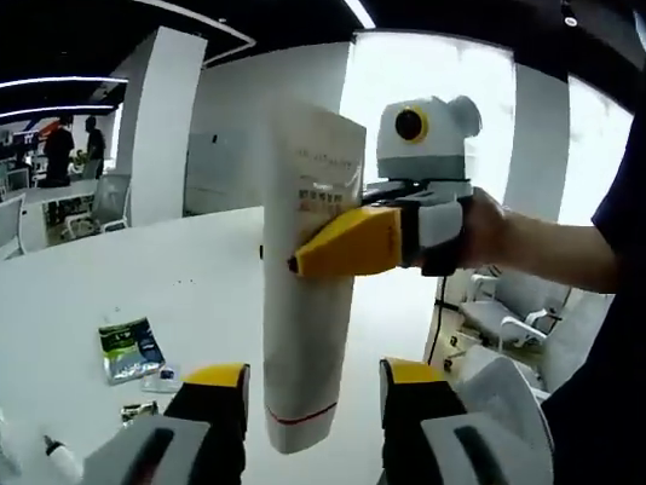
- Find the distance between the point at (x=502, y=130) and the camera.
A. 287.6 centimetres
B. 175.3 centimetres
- B
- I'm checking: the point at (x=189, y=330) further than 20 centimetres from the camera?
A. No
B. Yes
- B
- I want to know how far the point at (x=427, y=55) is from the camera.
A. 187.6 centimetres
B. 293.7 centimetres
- A
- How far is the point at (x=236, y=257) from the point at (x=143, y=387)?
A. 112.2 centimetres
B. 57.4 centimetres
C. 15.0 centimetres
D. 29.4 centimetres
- B
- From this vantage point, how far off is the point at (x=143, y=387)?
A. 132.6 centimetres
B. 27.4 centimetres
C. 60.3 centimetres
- B
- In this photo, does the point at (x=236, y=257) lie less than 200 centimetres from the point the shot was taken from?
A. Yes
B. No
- A
